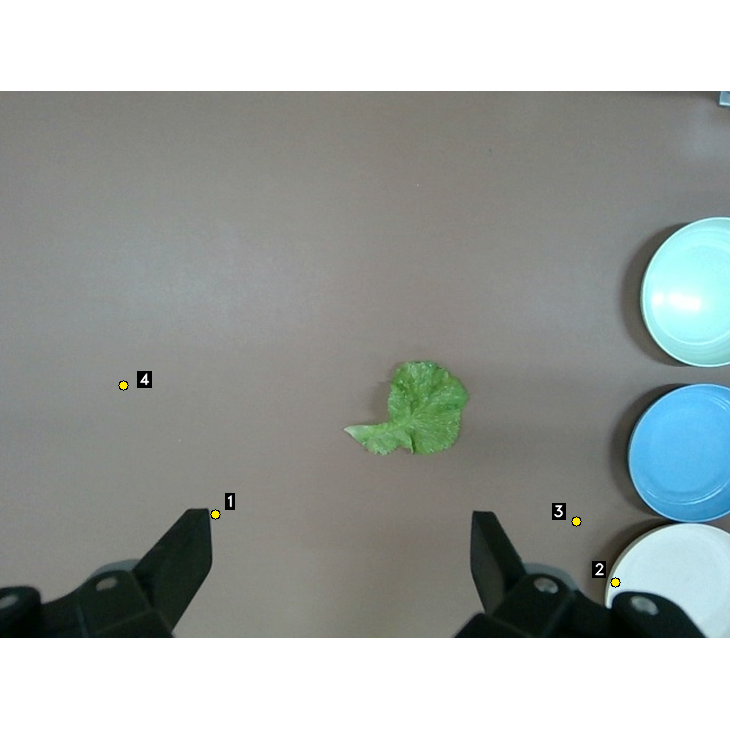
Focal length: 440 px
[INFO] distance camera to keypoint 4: 599 mm.
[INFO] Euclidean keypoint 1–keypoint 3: 521 mm.
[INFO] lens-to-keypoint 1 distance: 621 mm.
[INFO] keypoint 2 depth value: 629 mm.
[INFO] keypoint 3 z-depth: 641 mm.
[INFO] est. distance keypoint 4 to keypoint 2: 745 mm.
